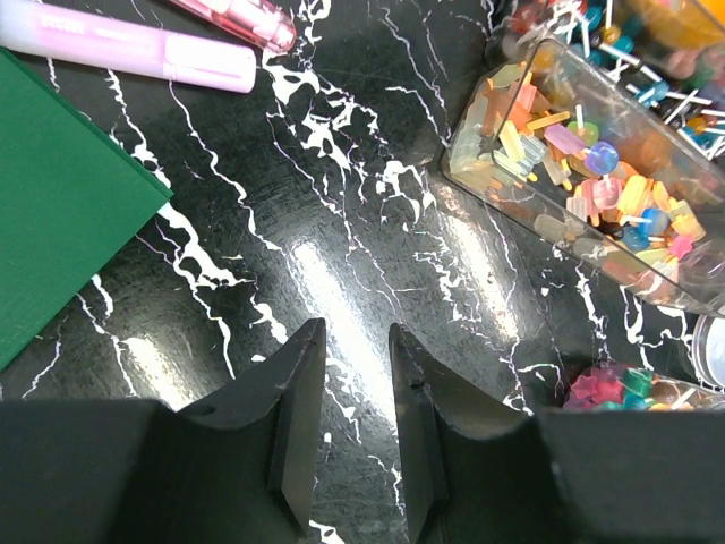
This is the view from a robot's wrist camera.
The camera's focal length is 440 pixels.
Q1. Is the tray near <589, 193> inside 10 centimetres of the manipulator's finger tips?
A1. no

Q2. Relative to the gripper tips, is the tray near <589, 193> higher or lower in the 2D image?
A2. higher

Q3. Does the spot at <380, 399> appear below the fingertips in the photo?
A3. yes

